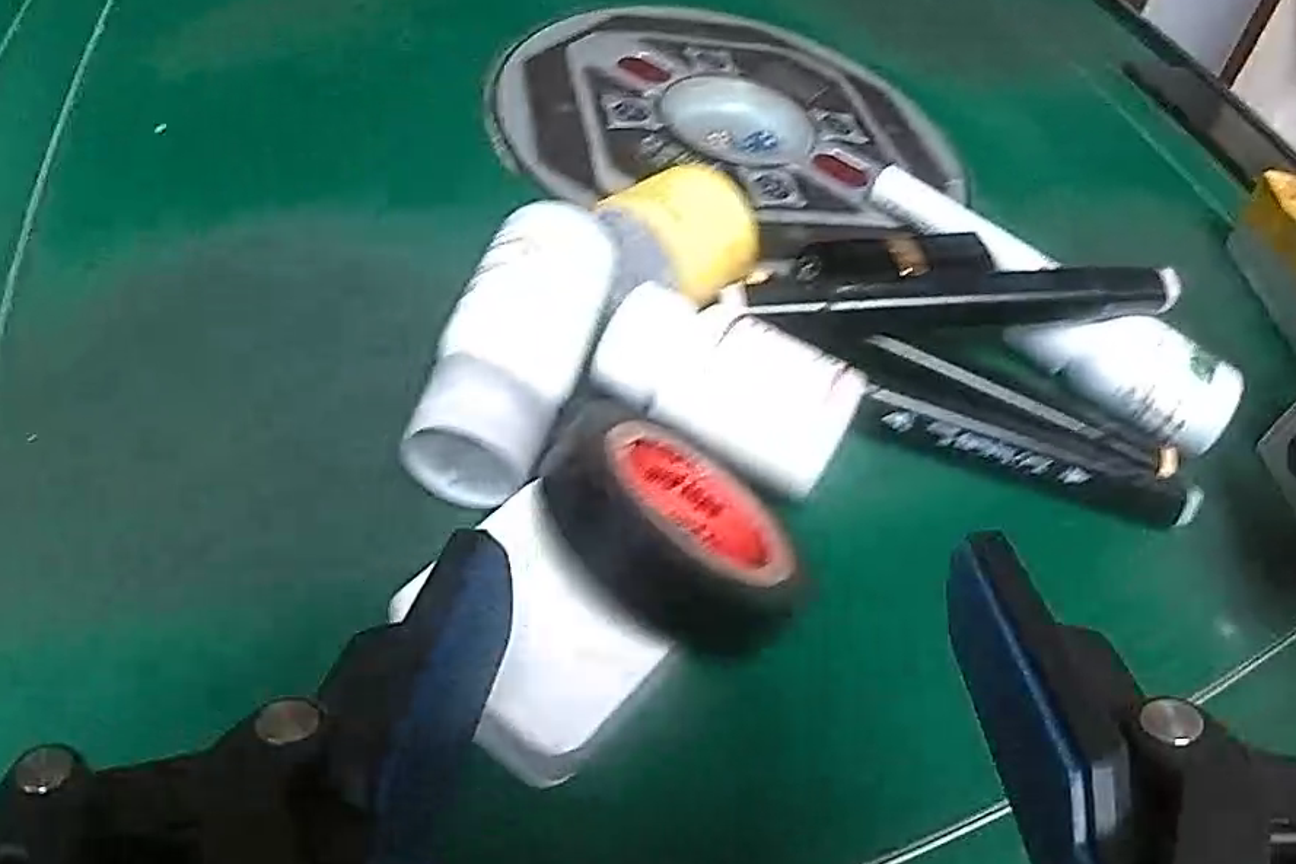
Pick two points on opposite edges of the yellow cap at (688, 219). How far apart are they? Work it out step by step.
Actual size ≈ 3.9 cm
Opposite edges: (645, 176), (746, 277)
Apparent size = √((746 − 645)² + (277 − 176)²) = 143 px
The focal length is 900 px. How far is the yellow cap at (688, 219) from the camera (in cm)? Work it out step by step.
Distance = focal length × actual size ÷ apparent size = 900 × 3.9 ÷ 143 = 24.5 cm
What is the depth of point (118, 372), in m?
0.19
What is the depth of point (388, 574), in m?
0.18
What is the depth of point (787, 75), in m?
0.39
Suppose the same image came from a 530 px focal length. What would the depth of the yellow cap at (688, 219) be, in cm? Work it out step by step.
Distance = focal length × actual size ÷ apparent size = 530 × 3.9 ÷ 143 = 14.5 cm
